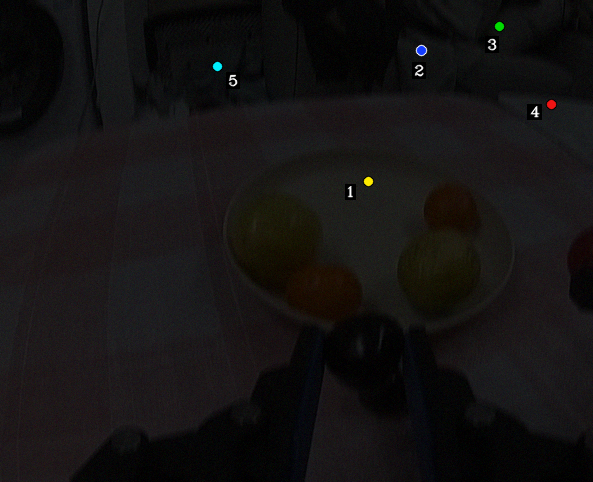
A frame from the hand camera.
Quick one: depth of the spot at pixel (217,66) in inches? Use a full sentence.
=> Measured from the camera, the spot at pixel (217,66) is 76.3 in away.
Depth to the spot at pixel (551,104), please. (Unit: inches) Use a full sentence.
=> The spot at pixel (551,104) is at a depth of 38.1 in.
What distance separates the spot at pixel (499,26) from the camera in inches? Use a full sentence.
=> From the viewpoint of this photo, the spot at pixel (499,26) is 61.5 in away.
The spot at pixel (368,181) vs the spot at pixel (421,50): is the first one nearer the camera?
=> yes
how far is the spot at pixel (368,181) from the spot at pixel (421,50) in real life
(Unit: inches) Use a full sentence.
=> Measured in 3D, the distance from the spot at pixel (421,50) to the spot at pixel (368,181) is 46.6 in.
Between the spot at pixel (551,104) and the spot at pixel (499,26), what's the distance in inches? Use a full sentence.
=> In the real scene, the spot at pixel (551,104) and the spot at pixel (499,26) are separated by 35.5 in, point to point.
